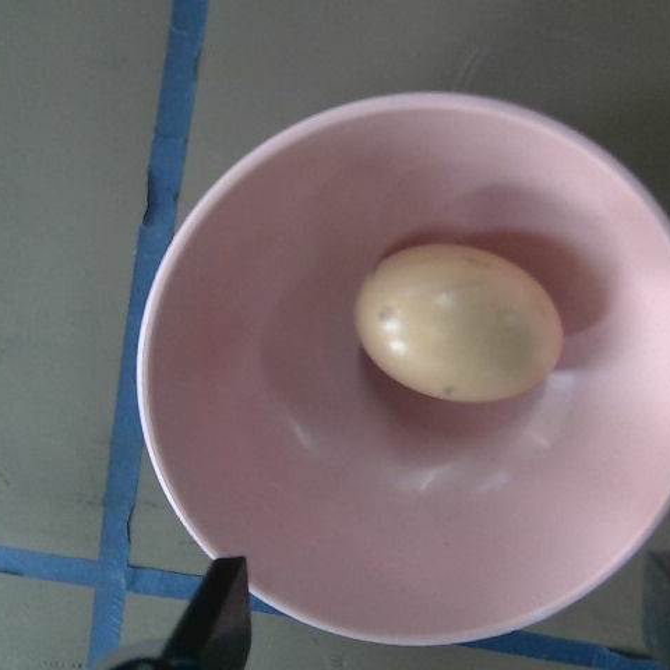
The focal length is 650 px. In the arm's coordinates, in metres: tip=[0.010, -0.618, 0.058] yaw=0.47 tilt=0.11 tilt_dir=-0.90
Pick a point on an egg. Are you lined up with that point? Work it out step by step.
Egg: pixel (459, 321)
Going straight down, the gripper lands at: (429, 505)
Error right in the image ≈ 0.006 m
Error up in the image ≈ 0.059 m
Image right, in the arm's axes = (cos(yaw), sin(yaw)) = (cos(0.47), sin(0.47)) = (0.892, 0.453)
Image up, in the arm's axes = (-sin(yaw), cos(yaw)) = (-0.453, 0.892)
Move = error right * image right + error up * image up = 0.006 * (0.892, 0.453) + 0.059 * (-0.453, 0.892) = (-0.021, 0.055) m
Goal = tip + move = (0.010, -0.618) + (-0.021, 0.055) = (-0.011, -0.563) m
Distance to move = sqrt((-0.021)^2 + 0.055^2) = 0.059 m
Lined up (within 0.02 m)? 0.059 >= 0.02, so no
